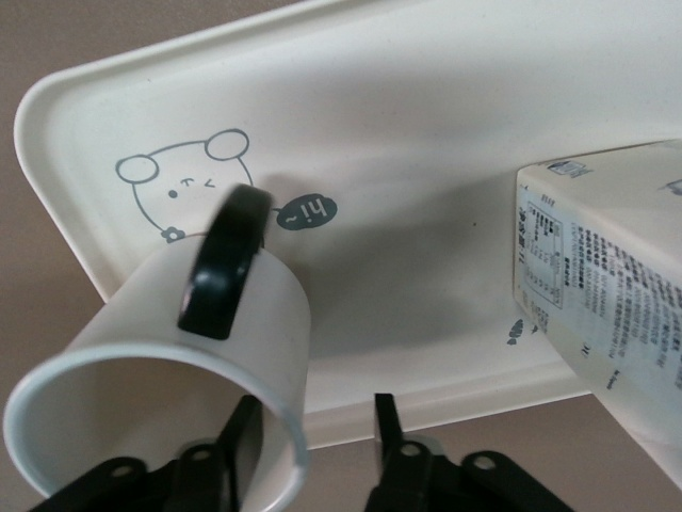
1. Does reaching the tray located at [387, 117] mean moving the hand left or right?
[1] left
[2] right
2
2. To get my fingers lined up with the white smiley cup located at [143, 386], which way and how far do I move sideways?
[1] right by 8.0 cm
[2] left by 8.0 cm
2
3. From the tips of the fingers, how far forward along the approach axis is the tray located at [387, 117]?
1.7 cm
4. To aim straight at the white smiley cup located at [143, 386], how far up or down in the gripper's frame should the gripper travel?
up by 0.4 cm
